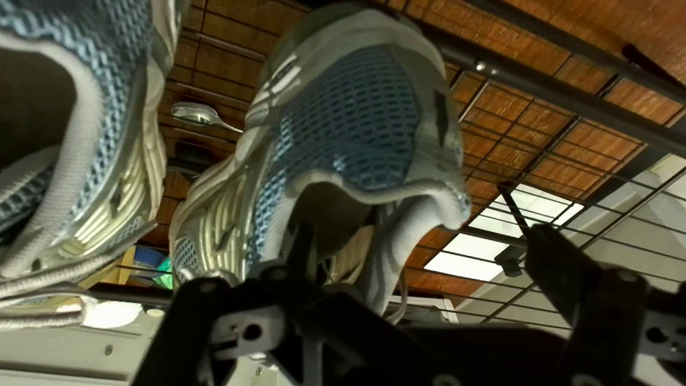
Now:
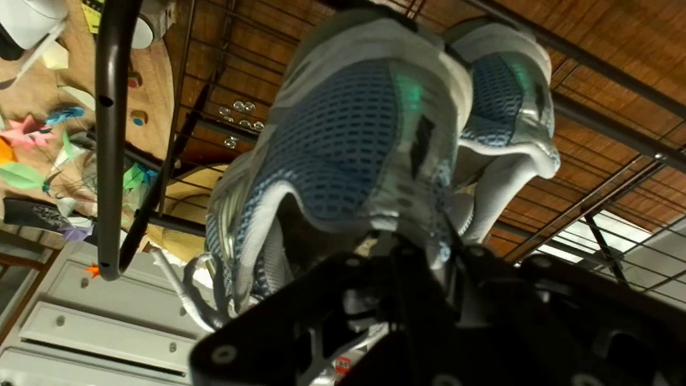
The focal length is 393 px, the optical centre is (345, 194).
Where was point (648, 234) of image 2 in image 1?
[576, 208]
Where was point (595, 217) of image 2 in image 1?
[512, 195]
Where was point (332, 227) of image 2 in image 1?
moved
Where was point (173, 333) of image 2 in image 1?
[96, 376]
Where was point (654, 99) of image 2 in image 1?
[526, 26]
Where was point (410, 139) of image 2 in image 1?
moved
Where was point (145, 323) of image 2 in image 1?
[60, 370]
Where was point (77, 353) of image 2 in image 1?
out of view
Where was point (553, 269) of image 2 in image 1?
on the gripper
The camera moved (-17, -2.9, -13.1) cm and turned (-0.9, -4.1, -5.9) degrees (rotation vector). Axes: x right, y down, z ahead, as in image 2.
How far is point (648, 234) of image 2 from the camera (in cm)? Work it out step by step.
Match in image 1: (576, 208)
Lens distortion: small
Without the rotation = (576, 208) rotated by (0.9, 4.1, 5.9) degrees = (613, 229)
Parallax in x = 613 - 648 = -35 px
Pixels from centre = 613 - 345 = 268 px
Depth = (focal length × move right - pixels from centre × move ahead) / parallax = (393 × (-17) - 268 × (-13.1)) / (-35) = (-6681 - (-3510.8)) / (-35) = -3170.2 / (-35) = 90.6 cm
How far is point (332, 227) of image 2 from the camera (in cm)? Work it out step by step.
Match in image 1: it moved, so can't triangulate
Depth by eye ≈ 13.0 cm
